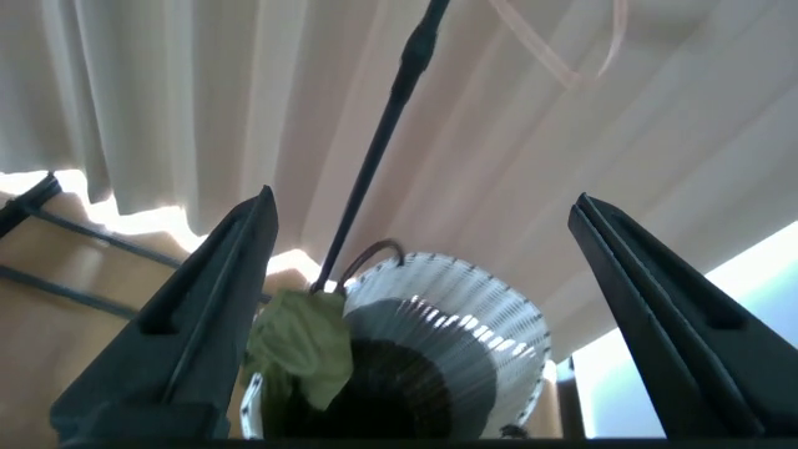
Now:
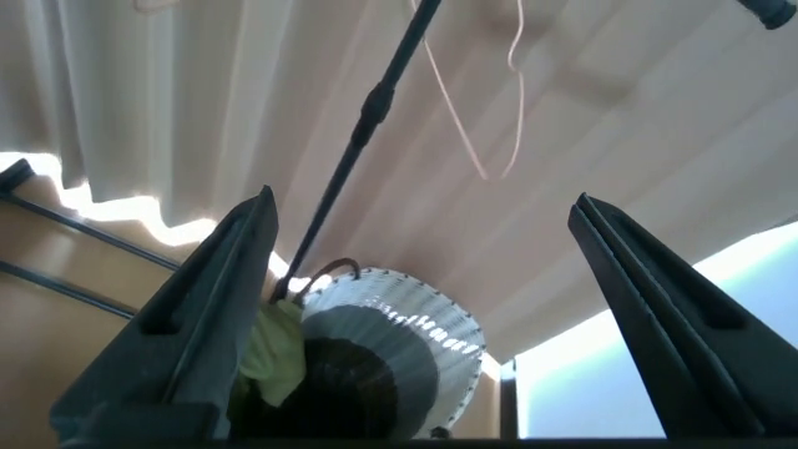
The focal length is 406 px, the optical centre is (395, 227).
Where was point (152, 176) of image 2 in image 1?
[177, 184]
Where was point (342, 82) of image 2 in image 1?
[369, 57]
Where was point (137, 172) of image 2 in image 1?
[162, 181]
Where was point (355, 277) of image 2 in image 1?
[399, 263]
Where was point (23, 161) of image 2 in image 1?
[50, 177]
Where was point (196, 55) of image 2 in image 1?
[215, 42]
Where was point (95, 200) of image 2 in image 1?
[121, 212]
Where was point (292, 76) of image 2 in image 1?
[316, 56]
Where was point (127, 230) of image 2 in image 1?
[156, 241]
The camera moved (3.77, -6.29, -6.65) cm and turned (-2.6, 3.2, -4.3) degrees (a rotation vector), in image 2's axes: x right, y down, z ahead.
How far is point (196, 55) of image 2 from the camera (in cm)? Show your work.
In image 1: (215, 42)
Lens distortion: small
Without the rotation = (215, 42) rotated by (2.6, -3.2, 4.3) degrees = (199, -1)
Parallax in y = -1 - 55 = -56 px
Pixels from centre = -1 - 227 = -228 px
Depth = (focal length · move down - pixels from centre · move ahead) / parallax = (406 · (-6.29) - (-228) · (-6.65)) / (-56) = (-2553.74 - 1516.2) / (-56) = -4069.94 / (-56) = 72.7 cm
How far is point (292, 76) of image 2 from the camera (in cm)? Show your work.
In image 1: (316, 56)
Lens distortion: small
Without the rotation = (316, 56) rotated by (2.6, -3.2, 4.3) degrees = (305, 25)
Parallax in y = 25 - 76 = -51 px
Pixels from centre = 25 - 227 = -202 px
Depth = (focal length · move down - pixels from centre · move ahead) / parallax = (406 · (-6.29) - (-202) · (-6.65)) / (-51) = (-2553.74 - 1343.3) / (-51) = -3897.04 / (-51) = 76.4 cm
